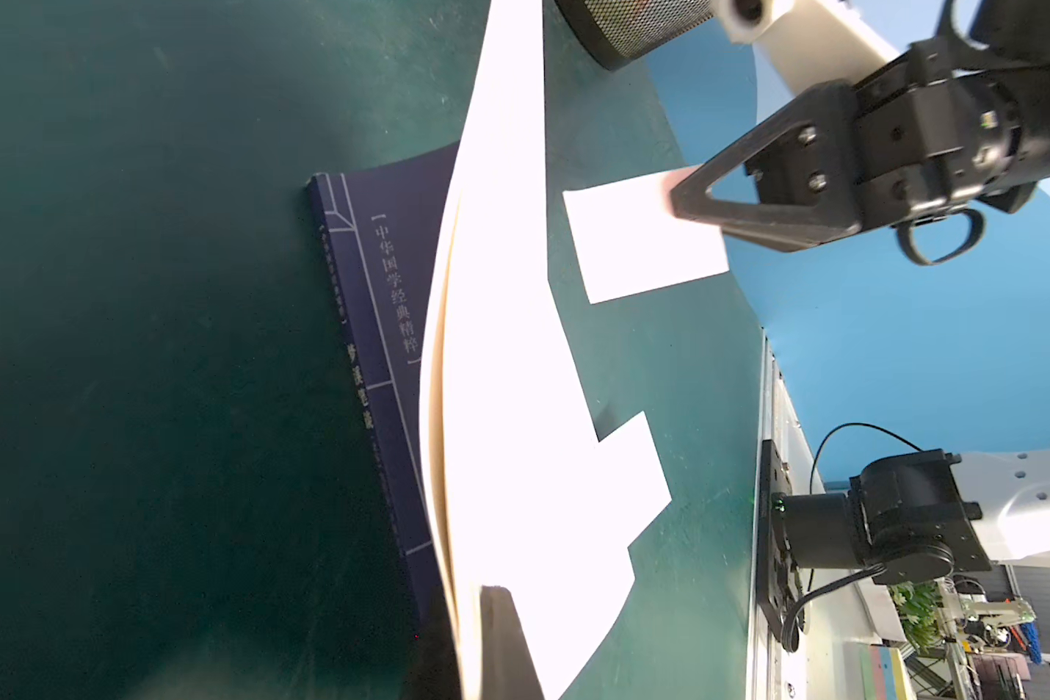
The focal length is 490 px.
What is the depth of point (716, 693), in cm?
29.5
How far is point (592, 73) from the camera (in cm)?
39.2
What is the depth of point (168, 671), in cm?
10.3
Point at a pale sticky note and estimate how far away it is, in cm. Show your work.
Position in the image: (638, 250)
Opposite edges: (633, 178), (659, 288)
Size in pixels = √((659 − 633)² + (288 − 178)²) = 113 px
Actual size ≈ 5.4 cm
Distance = focal length × actual size ÷ size in pixels = 490 × 5.4 ÷ 113 = 23.4 cm
